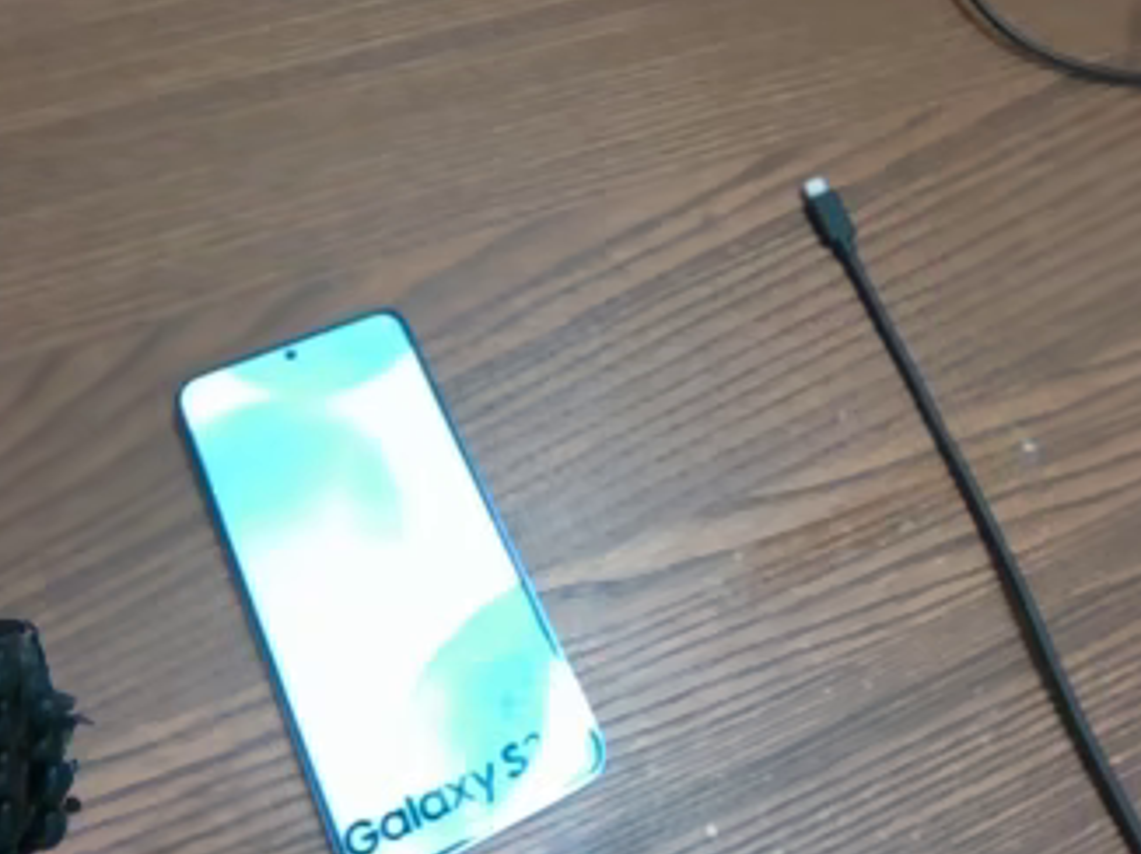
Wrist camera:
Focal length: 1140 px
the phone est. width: 8 centimetres
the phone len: 16 centimetres
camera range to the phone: 33 centimetres
